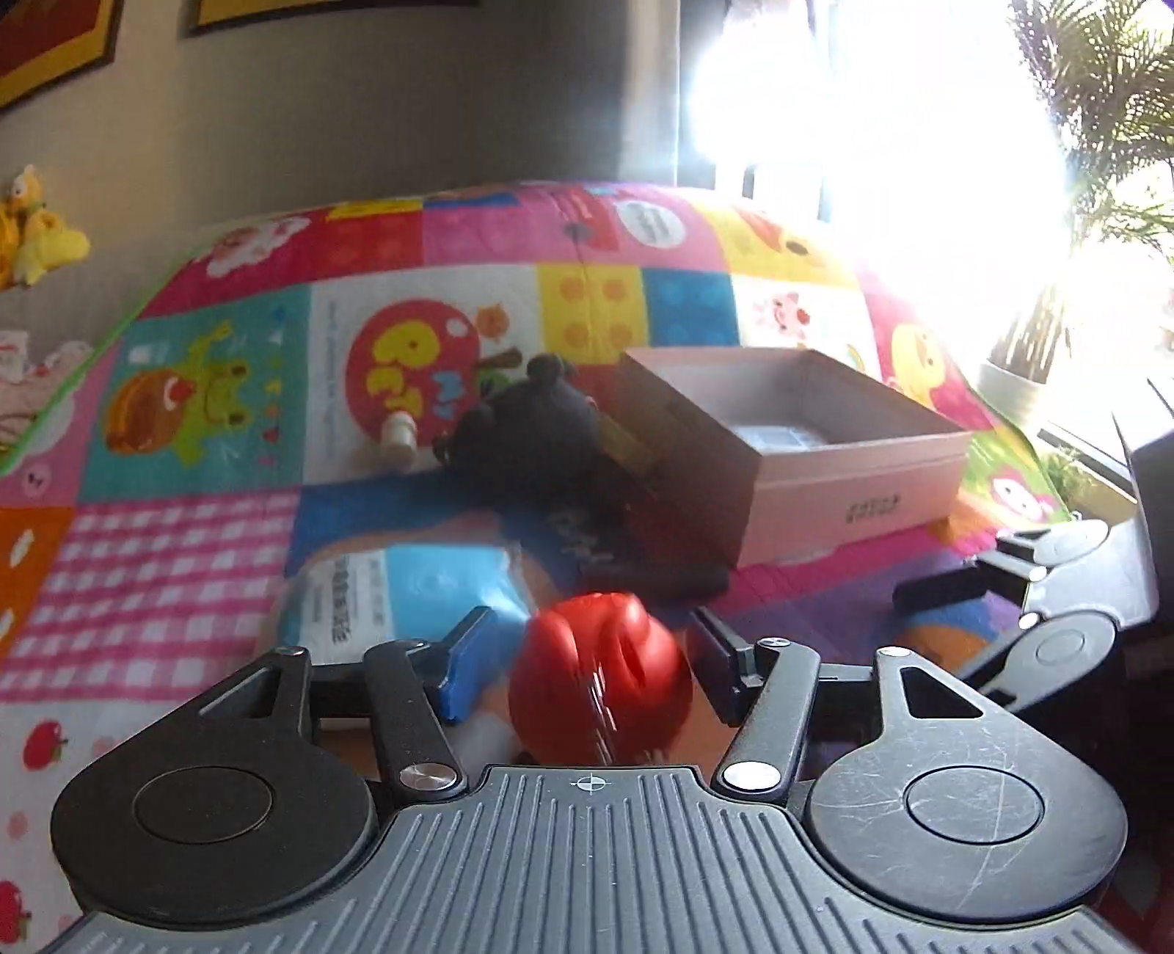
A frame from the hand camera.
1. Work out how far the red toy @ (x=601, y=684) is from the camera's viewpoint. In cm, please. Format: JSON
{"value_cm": 11.0}
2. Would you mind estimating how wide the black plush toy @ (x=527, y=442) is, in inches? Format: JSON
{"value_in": 3.3}
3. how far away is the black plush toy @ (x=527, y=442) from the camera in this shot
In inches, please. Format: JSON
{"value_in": 12.5}
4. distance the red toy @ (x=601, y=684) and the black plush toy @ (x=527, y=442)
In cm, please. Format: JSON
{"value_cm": 22.0}
